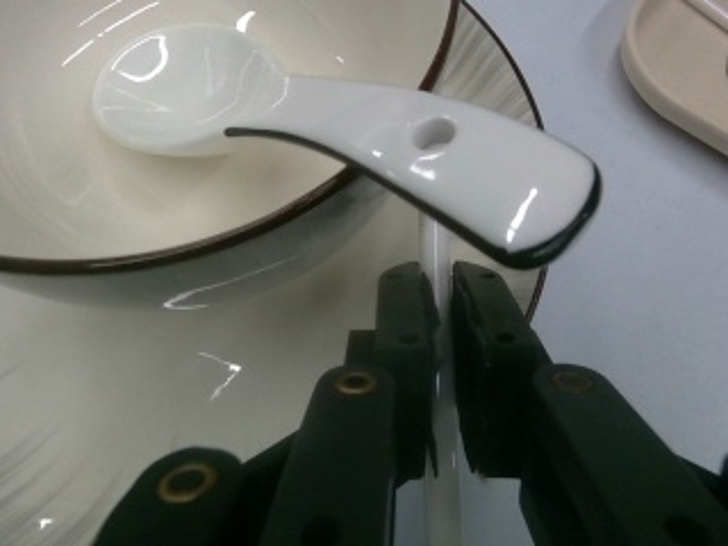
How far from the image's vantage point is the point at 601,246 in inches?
5.79

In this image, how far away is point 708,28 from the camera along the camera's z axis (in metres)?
0.18

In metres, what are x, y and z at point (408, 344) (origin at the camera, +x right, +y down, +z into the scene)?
(0.007, 0.011, 0.077)

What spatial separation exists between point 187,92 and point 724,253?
16.2 cm

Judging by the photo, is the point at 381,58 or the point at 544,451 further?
the point at 381,58

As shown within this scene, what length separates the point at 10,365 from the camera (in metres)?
0.13

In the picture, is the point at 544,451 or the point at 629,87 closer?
the point at 544,451

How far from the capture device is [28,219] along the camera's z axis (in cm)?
11.3

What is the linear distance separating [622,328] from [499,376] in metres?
0.08

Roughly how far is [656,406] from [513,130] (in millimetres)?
108

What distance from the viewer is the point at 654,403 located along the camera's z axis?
0.429 ft

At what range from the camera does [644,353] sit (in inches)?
5.33

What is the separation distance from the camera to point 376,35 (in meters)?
0.11

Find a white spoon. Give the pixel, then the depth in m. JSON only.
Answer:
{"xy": [385, 137], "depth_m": 0.066}

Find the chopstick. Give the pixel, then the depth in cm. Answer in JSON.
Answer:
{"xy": [433, 244], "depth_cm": 10.4}

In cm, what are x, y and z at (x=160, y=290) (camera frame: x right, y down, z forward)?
(-3.2, 0.3, 7.8)

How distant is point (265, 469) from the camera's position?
62 millimetres
